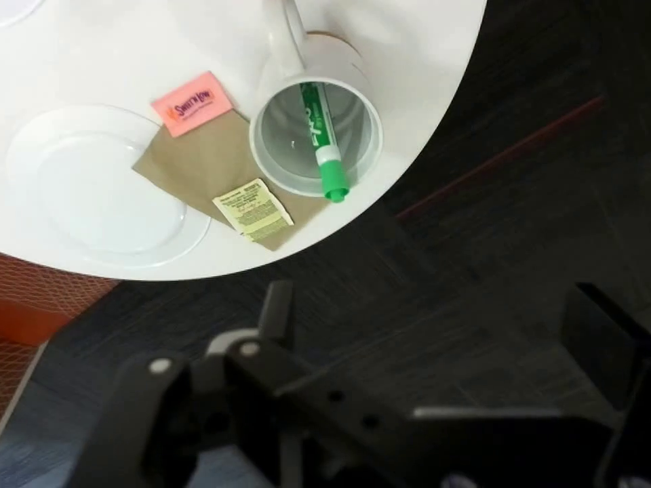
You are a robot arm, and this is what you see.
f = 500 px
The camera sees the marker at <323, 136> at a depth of 352 mm.
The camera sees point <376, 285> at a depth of 1571 mm.
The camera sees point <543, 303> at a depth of 1656 mm.
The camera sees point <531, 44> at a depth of 1106 mm.
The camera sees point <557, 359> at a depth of 1859 mm.
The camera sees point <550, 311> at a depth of 1683 mm.
